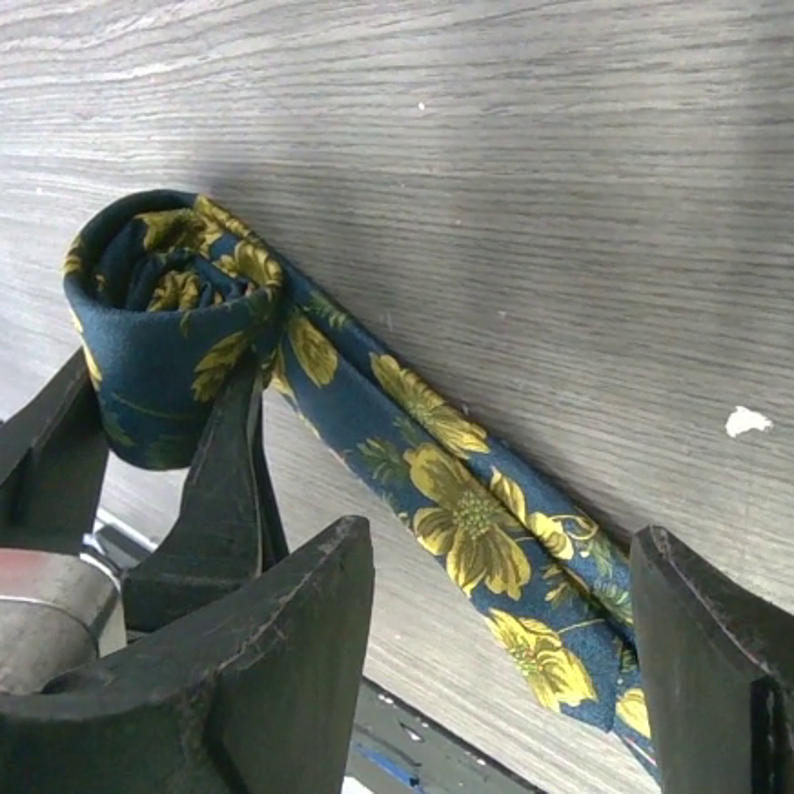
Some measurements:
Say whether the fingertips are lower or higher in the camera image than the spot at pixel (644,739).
higher

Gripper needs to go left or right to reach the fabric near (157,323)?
left

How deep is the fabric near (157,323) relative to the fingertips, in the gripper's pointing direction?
approximately 0.066 m

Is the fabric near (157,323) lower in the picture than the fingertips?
no

